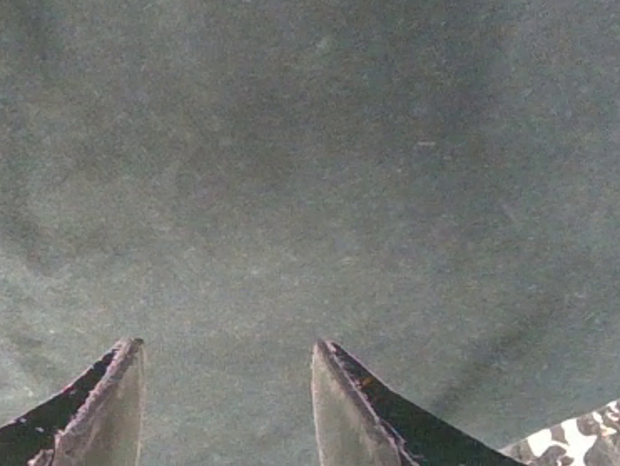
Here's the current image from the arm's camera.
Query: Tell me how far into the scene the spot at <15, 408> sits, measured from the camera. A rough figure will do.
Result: 21cm
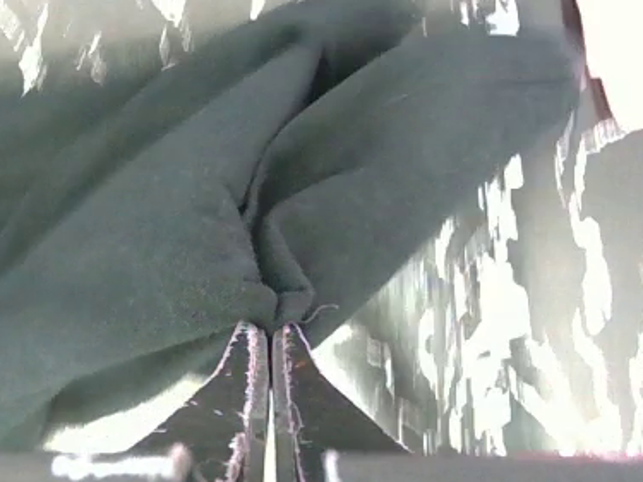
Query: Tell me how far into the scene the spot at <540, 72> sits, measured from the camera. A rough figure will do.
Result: 36cm
